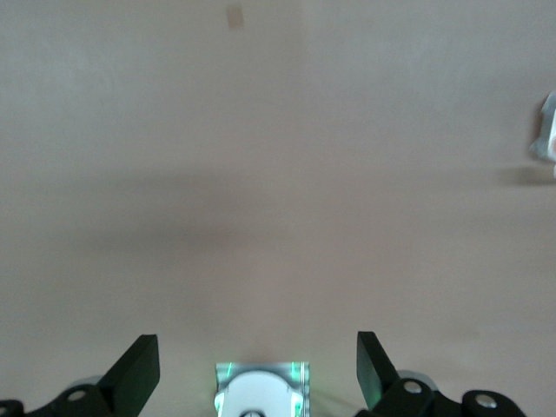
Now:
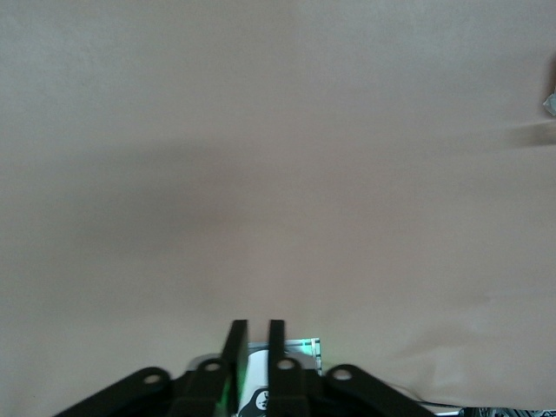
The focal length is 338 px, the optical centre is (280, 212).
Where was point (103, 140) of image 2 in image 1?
[114, 156]
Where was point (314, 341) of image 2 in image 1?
[304, 366]
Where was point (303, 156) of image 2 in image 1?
[302, 183]
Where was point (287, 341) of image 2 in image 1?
[277, 365]
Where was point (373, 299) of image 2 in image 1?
[364, 326]
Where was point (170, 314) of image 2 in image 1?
[163, 330]
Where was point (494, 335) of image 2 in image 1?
[484, 371]
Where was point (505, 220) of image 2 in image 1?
[494, 255]
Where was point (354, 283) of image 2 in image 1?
[346, 309]
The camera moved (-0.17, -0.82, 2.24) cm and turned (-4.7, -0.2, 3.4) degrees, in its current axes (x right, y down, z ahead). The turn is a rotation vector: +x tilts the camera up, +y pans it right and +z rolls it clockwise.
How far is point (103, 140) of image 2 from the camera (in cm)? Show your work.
Match in image 1: (114, 156)
Lens distortion: small
Corrected for the turn = (114, 156) rotated by (4.7, 0.2, -3.4) degrees = (109, 137)
Shift in x = 109 - 103 = 6 px, too small to triangulate
Depth by eye ≈ 53.0 cm
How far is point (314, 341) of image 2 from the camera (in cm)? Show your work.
Match in image 1: (304, 366)
Lens distortion: small
Corrected for the turn = (304, 366) rotated by (4.7, 0.2, -3.4) degrees = (312, 332)
Shift in y = 332 - 341 = -9 px, too small to triangulate
Depth by eye ≈ 69.5 cm
